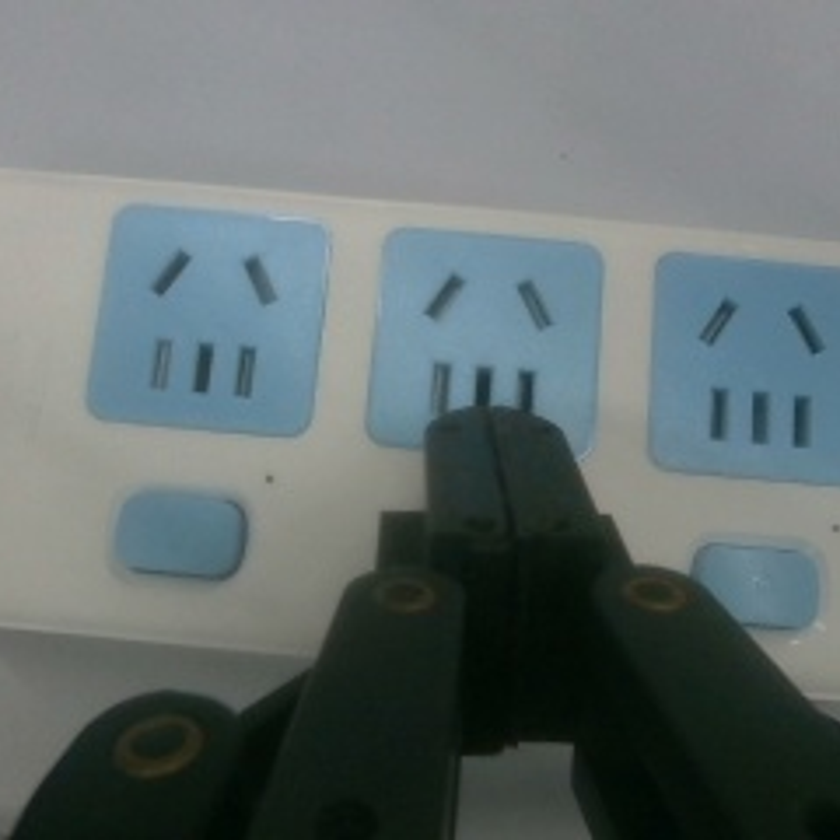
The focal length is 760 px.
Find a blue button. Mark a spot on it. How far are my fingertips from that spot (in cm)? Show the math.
Where the fingertips would meet: at (479, 464), depth ≈ 11.2 cm
Blue button: at (180, 530), depth ≈ 10.5 cm
Forward = object depth - fingertip depth = 10.5 - 11.2 = -0.7 cm
Right of the fingertips ≈ -4.2 cm
Down from the fingertips ≈ 0.9 cm
Total distance = √(forward² + right² + down²) = √((-0.7)² + (-4.2)² + 0.9²) = 4.4 cm
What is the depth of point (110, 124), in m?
0.154
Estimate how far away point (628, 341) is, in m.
0.115
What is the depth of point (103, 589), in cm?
10.4
